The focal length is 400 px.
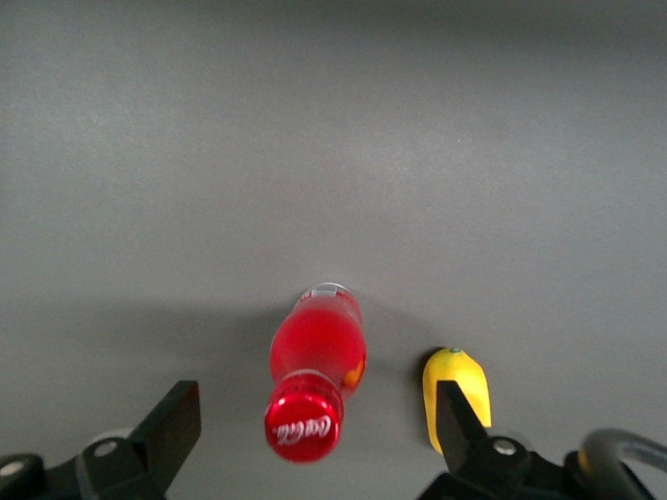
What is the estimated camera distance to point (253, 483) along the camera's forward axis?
329 mm

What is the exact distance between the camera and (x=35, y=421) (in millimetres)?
327

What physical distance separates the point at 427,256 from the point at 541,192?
103 mm

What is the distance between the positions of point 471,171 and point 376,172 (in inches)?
2.93

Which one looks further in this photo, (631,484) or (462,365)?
(462,365)

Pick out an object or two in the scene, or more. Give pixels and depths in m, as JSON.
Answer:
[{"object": "coke bottle", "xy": [313, 380], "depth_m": 0.144}]

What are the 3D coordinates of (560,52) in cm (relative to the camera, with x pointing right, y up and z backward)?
(17.3, 15.4, -31.0)

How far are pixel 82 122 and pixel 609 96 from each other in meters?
0.414

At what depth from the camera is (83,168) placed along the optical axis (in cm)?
31.6

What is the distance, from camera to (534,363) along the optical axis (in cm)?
32.2

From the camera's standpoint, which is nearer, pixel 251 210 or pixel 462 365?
pixel 462 365

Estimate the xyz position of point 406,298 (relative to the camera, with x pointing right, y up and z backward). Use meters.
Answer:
(0.054, -0.038, -0.320)

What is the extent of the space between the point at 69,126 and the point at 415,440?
1.226 feet

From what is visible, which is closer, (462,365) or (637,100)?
(462,365)

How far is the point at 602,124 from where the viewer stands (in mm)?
312

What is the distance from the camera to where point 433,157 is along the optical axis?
12.37 inches

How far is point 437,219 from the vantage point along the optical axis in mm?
317

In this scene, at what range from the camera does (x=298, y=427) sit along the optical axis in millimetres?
134
